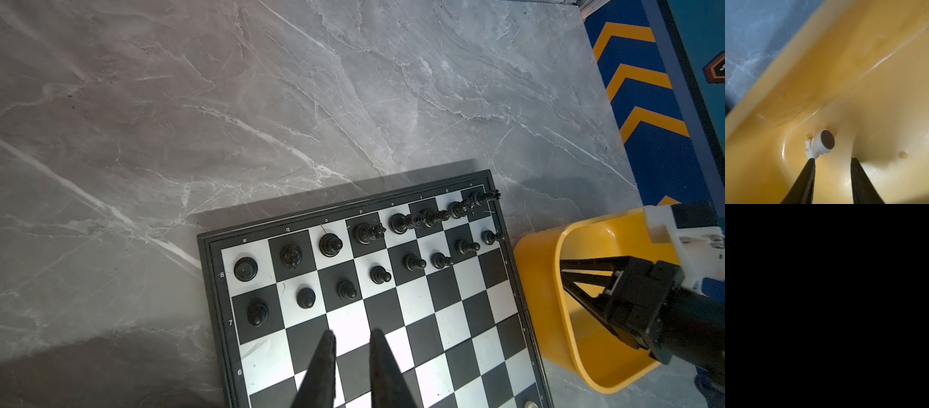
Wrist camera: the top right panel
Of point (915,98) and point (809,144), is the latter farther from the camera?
yes
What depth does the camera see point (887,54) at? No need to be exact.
around 0.07 m
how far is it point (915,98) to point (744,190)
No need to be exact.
around 0.14 m
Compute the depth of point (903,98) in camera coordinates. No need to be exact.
around 0.08 m
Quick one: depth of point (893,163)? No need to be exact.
around 0.09 m
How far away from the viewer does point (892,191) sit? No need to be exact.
around 0.09 m
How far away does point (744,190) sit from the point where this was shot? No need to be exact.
around 0.09 m
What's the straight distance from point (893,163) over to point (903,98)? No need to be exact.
around 0.05 m
